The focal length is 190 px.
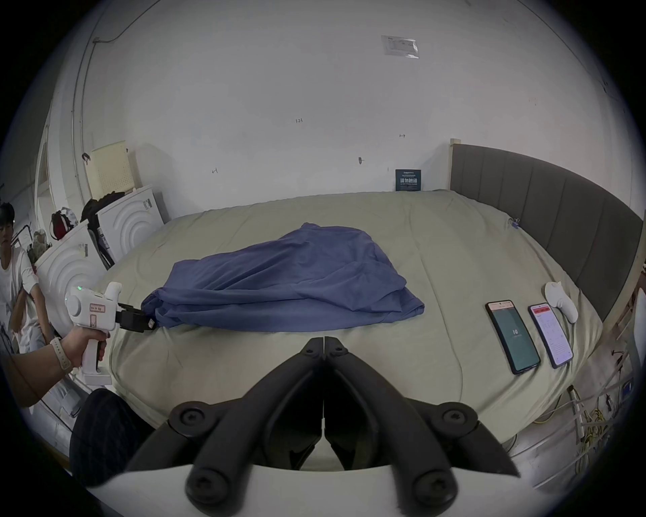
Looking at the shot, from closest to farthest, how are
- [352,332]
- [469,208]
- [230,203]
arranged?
[352,332]
[469,208]
[230,203]

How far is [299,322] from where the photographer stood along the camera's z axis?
32.1cm

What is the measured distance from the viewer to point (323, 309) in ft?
1.099

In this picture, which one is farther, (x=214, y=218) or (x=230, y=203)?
(x=230, y=203)

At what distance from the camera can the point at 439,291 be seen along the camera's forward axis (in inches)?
13.51

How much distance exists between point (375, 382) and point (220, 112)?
4.787 feet

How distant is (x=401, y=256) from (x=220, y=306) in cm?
43.9

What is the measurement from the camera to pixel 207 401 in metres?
0.200

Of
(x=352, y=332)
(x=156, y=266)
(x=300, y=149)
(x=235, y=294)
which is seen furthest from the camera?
(x=300, y=149)

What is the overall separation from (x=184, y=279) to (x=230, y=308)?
0.248 metres

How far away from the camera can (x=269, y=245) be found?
1.786ft

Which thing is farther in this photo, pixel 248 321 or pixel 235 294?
pixel 235 294

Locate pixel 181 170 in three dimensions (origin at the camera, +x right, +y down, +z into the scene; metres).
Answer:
(-1.083, -0.674, 1.092)

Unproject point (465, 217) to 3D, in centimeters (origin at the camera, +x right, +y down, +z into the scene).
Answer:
(54.7, -15.8, 59.6)

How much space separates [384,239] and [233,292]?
1.386ft

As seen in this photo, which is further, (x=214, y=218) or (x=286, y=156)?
(x=286, y=156)

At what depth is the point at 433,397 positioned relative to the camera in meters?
0.187

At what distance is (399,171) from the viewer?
1057 millimetres

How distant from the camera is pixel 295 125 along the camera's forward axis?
0.946 metres

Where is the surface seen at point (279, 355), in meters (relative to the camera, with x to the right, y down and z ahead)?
(-0.070, 0.154, 0.274)

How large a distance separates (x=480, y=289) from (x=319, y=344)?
0.415 m

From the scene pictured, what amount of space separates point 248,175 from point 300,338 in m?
1.162

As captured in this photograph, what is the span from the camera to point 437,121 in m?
0.837
